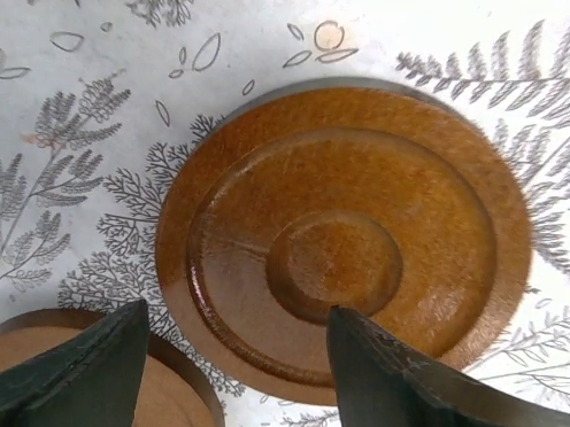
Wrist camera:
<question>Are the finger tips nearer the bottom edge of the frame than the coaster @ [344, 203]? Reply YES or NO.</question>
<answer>YES.</answer>
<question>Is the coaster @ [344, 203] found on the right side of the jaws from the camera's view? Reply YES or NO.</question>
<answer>YES.</answer>
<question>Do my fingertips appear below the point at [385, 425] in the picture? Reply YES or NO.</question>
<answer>NO.</answer>
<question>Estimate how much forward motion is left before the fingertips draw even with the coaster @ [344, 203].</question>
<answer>Looks like 2 centimeters.</answer>
